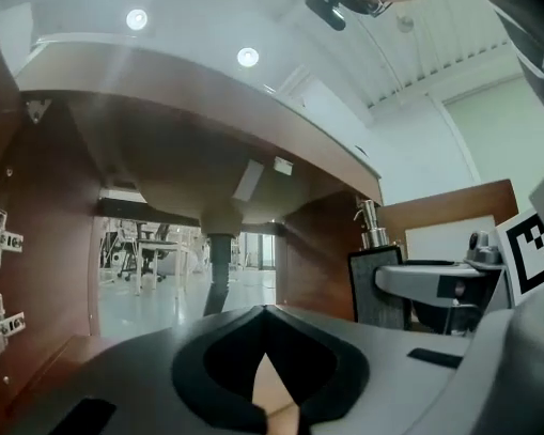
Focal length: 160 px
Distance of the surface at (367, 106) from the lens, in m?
around 2.239m
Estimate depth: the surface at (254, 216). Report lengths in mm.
around 314mm
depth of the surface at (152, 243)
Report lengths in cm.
around 98.0cm
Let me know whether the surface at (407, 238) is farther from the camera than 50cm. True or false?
false
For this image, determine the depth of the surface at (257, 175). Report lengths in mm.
around 234mm
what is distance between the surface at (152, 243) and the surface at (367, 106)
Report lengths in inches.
around 135.2in
